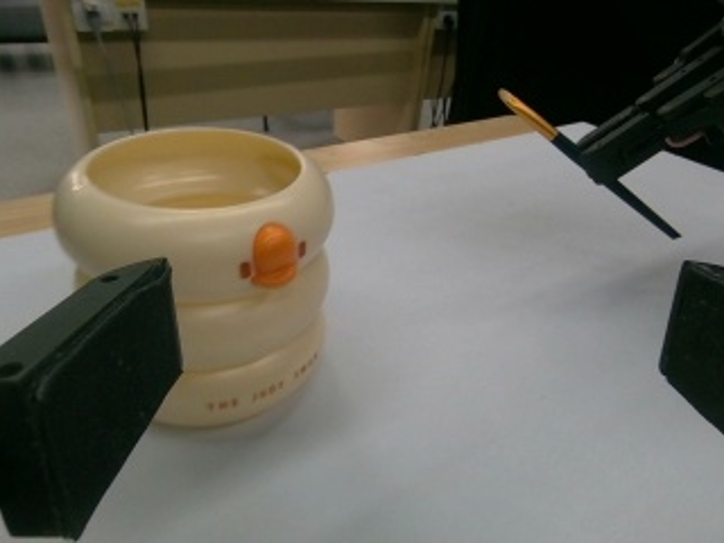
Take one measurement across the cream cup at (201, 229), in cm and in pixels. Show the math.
Physical size ≈ 12.9 cm
Edges: (160, 129), (273, 405)
Size in pixels = √((273 − 160)² + (405 − 129)²) = 298 px
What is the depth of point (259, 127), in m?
2.537
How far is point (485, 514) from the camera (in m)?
0.190
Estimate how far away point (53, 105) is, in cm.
259.8
